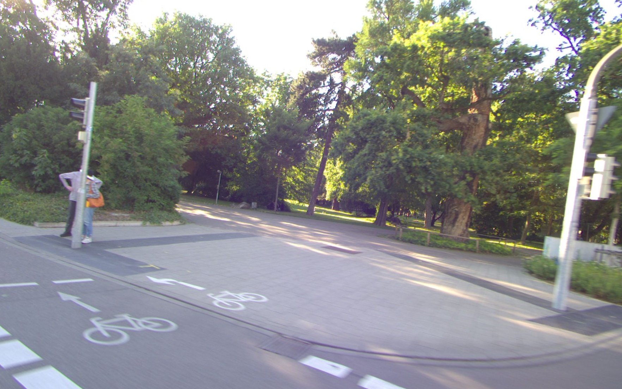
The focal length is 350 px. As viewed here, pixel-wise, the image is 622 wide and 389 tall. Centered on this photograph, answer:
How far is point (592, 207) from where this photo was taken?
3944 cm

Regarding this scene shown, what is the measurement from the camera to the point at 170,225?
1249 cm

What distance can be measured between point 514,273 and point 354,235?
8.69 metres

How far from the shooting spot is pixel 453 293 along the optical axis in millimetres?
7204

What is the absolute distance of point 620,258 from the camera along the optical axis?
12.1m

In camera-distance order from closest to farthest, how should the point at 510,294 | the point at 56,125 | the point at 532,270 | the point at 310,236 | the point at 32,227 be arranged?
the point at 510,294
the point at 32,227
the point at 532,270
the point at 56,125
the point at 310,236

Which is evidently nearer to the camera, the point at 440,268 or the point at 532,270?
the point at 440,268

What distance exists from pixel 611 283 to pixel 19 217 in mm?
15698

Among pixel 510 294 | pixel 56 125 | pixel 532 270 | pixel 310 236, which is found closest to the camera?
pixel 510 294

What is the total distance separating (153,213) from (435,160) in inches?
466

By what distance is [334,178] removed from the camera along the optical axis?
6351cm

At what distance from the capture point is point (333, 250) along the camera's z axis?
11.5 m

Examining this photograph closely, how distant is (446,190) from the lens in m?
15.9

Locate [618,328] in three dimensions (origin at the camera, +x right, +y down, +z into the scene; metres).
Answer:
(5.52, 2.31, 6.05)

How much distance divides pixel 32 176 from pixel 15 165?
55 centimetres

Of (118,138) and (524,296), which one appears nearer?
(524,296)

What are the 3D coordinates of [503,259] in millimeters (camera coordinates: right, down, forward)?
(9287, 3023, 16514)

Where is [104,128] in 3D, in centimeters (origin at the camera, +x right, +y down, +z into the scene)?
(-745, -230, 1286)

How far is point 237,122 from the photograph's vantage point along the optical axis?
33.5 meters

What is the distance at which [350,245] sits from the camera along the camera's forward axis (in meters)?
13.7

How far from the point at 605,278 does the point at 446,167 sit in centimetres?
812

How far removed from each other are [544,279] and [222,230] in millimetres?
11164
